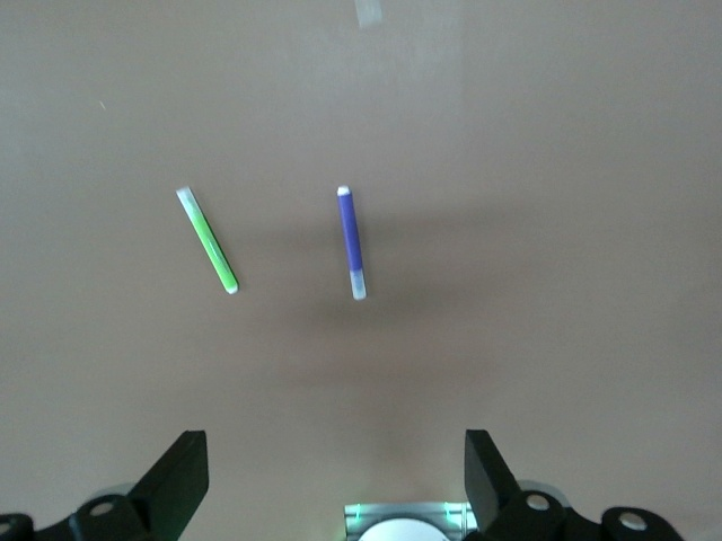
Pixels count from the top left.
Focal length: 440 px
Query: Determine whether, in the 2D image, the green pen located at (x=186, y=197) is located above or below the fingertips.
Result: Above
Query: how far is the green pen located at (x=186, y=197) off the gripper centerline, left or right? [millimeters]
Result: Left by 193 millimeters
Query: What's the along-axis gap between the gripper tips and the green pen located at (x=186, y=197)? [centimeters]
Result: 34.3 centimeters
